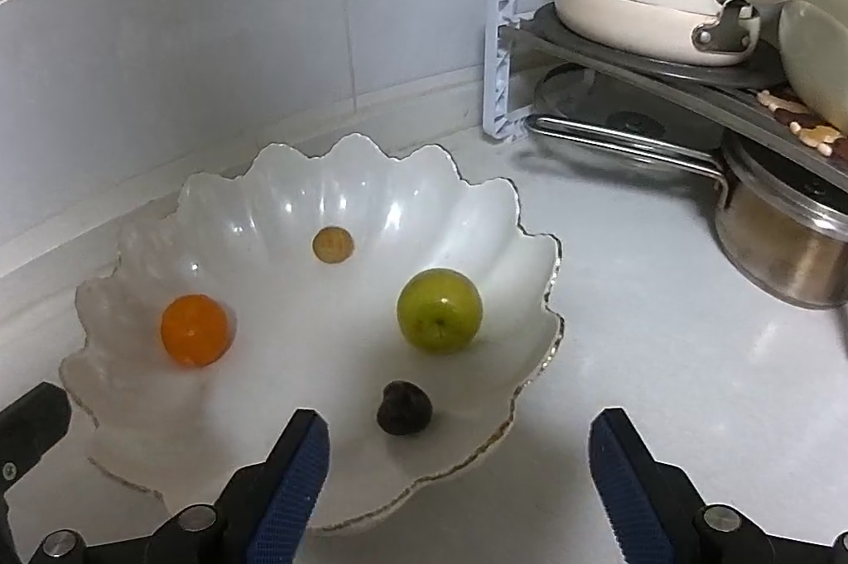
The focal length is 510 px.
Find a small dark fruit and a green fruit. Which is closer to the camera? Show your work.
Small dark fruit: pixel (407, 410), depth ≈ 24.6 cm
Green fruit: pixel (440, 309), depth ≈ 27.1 cm
Comparison: 24.6 < 27.1
Closer: small dark fruit
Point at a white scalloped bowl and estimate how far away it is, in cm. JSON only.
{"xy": [320, 339], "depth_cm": 30.6}
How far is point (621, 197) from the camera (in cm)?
42.8
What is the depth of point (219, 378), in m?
0.281
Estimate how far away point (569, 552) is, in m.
0.217
